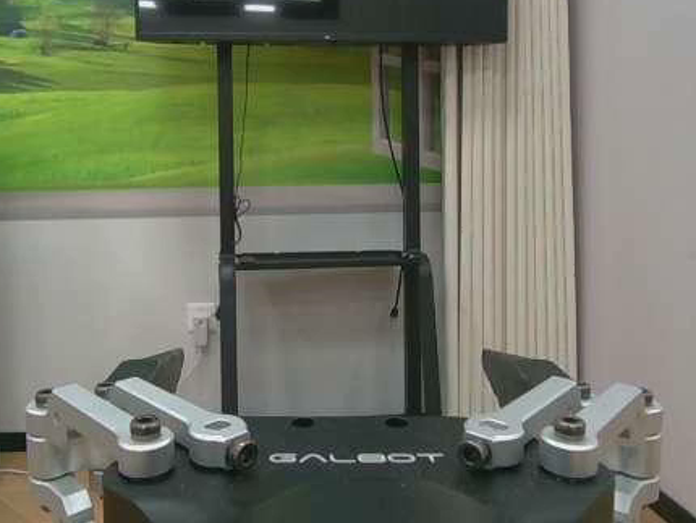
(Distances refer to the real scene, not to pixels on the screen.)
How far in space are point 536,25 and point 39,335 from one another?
65.85 inches

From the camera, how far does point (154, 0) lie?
4.893 feet

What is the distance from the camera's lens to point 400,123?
6.145 feet

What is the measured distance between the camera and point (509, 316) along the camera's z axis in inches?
72.14

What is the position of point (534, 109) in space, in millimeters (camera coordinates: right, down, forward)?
(516, -424, 1771)

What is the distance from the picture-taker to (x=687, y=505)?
4.880 ft

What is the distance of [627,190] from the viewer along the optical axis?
1626mm

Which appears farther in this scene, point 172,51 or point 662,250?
point 172,51

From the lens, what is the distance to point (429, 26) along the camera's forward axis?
161.6 cm

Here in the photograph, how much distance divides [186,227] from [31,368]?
620 mm

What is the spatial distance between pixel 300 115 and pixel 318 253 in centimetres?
40.6

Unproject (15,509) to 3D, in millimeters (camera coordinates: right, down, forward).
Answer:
(-813, 605, 1531)

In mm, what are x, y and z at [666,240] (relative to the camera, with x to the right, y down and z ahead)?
(723, -51, 1496)

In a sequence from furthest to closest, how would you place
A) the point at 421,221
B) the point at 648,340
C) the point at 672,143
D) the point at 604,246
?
the point at 421,221, the point at 604,246, the point at 648,340, the point at 672,143

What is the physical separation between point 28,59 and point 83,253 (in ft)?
1.898

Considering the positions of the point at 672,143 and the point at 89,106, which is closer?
the point at 672,143

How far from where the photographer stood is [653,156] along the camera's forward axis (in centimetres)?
151.8

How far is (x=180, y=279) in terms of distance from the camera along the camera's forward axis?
1849 mm

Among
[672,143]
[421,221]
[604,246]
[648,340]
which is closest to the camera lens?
[672,143]

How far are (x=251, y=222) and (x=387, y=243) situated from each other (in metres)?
0.410

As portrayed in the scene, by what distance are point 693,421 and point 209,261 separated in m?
1.271

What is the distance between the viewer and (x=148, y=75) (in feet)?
5.774

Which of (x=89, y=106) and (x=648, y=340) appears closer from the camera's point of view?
(x=648, y=340)
